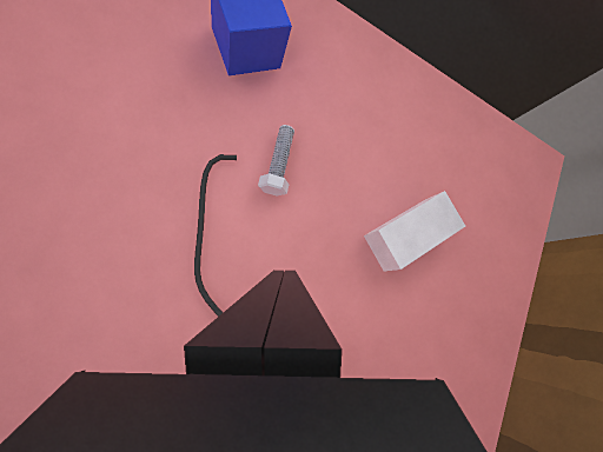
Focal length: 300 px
- d(the block at column 415, row 232, pixel column 95, row 361): 29.7 cm.
- the block at column 415, row 232 observed depth: 29.8 cm.
- the bolt at column 278, row 164 depth estimate: 29.0 cm.
- pixel column 589, row 80 depth from viewpoint: 193.1 cm.
- viewer distance to pixel column 576, row 263: 54.9 cm.
